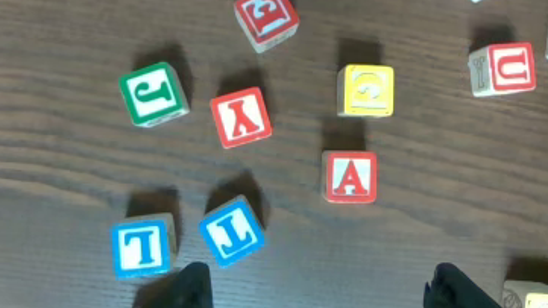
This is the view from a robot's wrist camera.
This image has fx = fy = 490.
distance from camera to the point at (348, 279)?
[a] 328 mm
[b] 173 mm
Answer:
[a] 328 mm
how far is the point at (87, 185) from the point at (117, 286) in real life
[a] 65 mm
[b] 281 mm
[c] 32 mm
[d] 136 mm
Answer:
[a] 65 mm
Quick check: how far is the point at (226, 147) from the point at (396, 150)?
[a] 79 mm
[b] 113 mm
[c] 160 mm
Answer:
[b] 113 mm
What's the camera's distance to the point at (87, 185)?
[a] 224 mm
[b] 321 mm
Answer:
[b] 321 mm
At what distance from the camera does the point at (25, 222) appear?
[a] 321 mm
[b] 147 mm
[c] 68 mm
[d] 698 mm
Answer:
[a] 321 mm
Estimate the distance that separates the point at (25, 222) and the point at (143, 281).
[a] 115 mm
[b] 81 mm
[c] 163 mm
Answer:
[b] 81 mm
